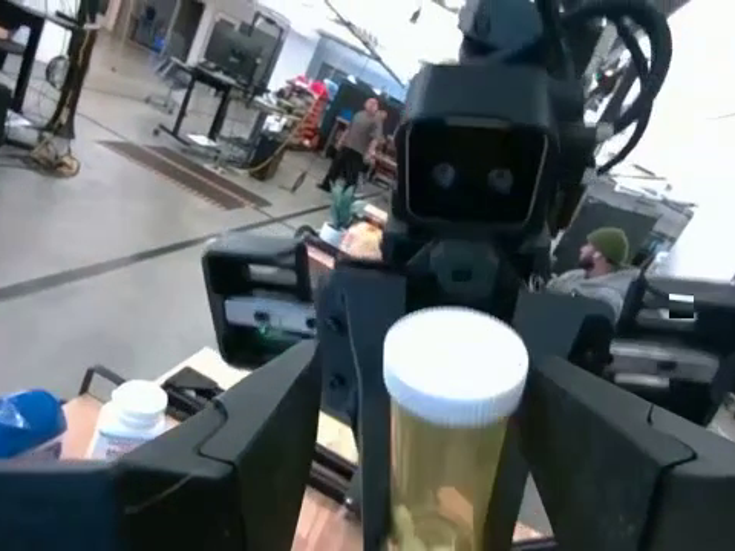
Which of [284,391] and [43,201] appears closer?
[284,391]

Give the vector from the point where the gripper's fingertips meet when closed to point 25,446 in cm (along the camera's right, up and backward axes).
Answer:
(-23.9, -9.3, -21.9)

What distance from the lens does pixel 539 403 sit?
0.290 feet

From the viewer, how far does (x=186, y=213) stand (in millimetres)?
4014

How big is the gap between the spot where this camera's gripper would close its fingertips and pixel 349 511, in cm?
69.1

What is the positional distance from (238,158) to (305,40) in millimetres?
1468

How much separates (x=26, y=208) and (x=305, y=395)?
11.550 ft

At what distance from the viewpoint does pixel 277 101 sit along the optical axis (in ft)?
17.78

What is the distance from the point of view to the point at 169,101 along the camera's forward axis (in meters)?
5.79

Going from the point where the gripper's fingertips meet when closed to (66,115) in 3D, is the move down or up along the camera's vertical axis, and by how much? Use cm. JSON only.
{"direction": "up", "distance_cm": 126.9}

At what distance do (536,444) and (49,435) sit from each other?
0.37 meters

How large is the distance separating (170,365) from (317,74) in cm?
398.1

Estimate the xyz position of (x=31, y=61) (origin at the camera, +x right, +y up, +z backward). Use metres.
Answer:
(-2.334, 1.484, -3.476)

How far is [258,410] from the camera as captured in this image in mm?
72

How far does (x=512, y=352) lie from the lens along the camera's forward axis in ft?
0.32

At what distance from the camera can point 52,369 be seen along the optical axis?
6.344ft

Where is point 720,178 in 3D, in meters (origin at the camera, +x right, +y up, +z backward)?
(2.936, 0.809, -4.026)

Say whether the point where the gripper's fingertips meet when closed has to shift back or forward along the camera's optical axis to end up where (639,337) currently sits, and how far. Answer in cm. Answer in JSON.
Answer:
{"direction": "forward", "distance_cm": 7.0}

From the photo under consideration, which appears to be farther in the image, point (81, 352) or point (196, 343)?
point (196, 343)

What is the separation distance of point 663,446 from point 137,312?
2741mm

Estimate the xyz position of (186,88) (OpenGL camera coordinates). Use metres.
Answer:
(-2.059, 2.131, -5.675)

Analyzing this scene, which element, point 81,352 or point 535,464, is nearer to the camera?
point 535,464

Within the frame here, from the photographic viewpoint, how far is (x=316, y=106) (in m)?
5.36

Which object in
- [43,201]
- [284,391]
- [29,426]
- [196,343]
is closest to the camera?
[284,391]

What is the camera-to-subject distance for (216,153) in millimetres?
5620

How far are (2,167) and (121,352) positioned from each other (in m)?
2.00

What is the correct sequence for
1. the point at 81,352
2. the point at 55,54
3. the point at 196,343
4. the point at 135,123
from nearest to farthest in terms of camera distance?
the point at 81,352 < the point at 196,343 < the point at 55,54 < the point at 135,123
